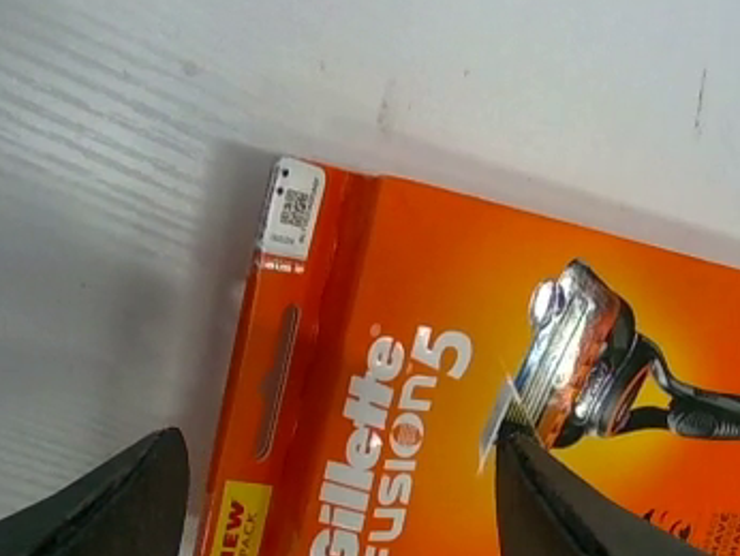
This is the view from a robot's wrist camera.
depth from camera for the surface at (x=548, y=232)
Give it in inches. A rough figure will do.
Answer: 8 in.
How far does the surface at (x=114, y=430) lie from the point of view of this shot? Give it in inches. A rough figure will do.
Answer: Around 7 in.
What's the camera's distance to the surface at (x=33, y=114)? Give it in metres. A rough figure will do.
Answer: Approximately 0.17 m.
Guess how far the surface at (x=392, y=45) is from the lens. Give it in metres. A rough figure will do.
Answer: Roughly 0.21 m.
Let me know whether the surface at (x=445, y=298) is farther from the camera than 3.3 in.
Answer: Yes.
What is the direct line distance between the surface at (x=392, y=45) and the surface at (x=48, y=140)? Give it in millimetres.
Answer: 82 mm or so.
